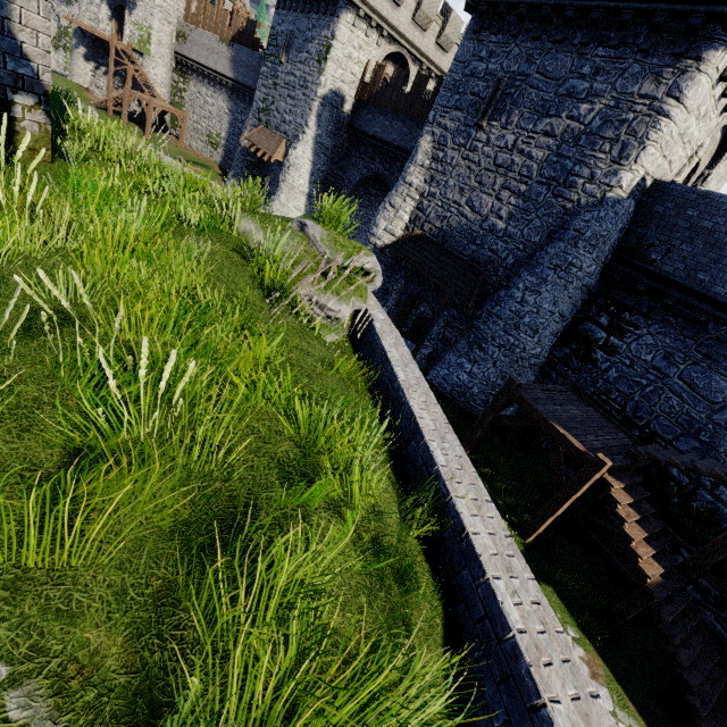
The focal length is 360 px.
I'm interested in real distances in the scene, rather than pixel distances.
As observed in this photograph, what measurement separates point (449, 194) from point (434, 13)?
1625 cm

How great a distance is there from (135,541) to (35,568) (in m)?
0.41

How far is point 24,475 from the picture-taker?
6.72 ft

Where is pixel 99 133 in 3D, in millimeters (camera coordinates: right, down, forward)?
(-5903, -5142, 8125)

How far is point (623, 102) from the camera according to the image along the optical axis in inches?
457

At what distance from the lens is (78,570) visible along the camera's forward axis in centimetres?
180

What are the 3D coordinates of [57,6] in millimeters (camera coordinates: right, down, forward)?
(-33819, -39466, 40156)

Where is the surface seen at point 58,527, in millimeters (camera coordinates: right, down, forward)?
(-1486, 800, 1771)

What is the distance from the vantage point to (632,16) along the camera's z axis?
36.7 feet

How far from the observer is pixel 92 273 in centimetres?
356

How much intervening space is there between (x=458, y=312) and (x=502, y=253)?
299 cm

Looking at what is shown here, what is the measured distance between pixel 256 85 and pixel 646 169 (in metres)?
32.6

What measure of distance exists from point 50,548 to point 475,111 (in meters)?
18.9

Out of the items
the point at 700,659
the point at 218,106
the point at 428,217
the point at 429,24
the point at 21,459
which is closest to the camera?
the point at 21,459

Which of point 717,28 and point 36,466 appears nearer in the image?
point 36,466

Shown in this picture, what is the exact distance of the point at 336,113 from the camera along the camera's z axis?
80.5ft

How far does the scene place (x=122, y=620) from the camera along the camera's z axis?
1.71 meters

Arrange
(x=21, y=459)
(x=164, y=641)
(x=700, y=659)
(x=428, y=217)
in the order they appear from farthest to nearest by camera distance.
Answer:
(x=428, y=217) → (x=700, y=659) → (x=21, y=459) → (x=164, y=641)

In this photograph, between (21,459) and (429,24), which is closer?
(21,459)

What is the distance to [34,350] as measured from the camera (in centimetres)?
276

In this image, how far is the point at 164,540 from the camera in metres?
2.09

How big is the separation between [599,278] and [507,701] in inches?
592

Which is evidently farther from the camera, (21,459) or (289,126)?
(289,126)
